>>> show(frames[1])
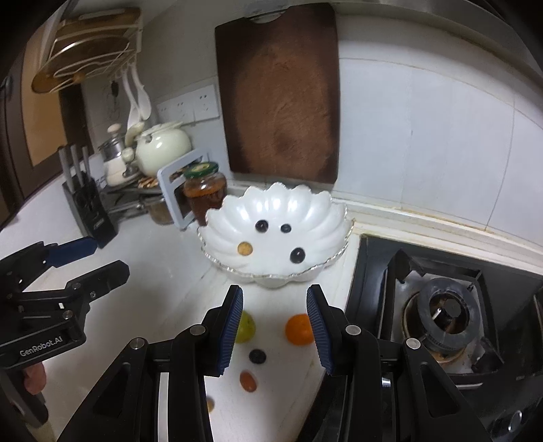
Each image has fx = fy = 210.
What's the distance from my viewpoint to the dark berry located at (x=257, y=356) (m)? 0.236
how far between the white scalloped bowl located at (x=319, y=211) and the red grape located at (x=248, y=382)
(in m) 0.358
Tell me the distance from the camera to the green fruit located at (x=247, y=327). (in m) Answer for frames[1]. 0.248
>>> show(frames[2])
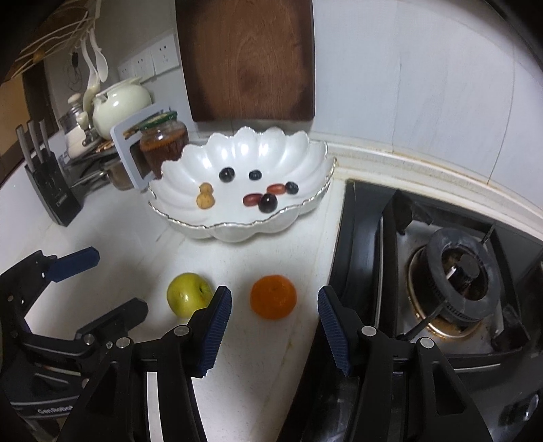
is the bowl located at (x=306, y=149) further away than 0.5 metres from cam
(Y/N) N
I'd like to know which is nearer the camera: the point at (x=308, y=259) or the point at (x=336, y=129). point at (x=308, y=259)
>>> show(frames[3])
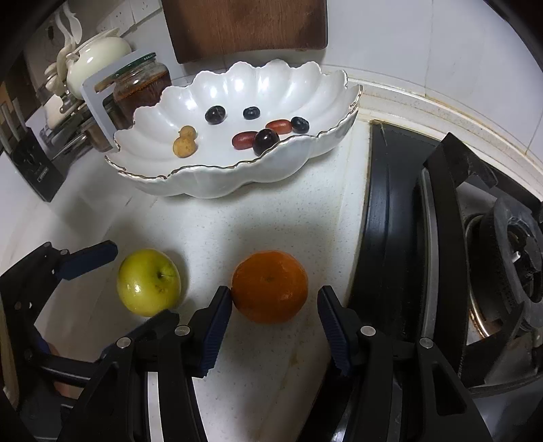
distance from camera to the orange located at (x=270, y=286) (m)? 0.106
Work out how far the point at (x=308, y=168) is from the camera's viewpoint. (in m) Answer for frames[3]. 0.196
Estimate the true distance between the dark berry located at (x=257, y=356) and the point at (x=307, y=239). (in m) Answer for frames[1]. 0.251
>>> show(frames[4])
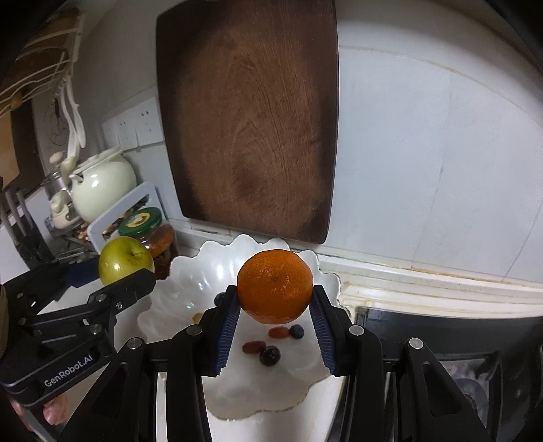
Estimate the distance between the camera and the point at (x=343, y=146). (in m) 0.236
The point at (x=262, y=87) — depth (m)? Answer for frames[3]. 0.266
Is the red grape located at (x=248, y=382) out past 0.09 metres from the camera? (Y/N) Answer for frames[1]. Y
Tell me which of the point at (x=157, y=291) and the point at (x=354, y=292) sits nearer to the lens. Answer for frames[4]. point at (x=157, y=291)
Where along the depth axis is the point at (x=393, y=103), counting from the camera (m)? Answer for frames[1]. 0.288
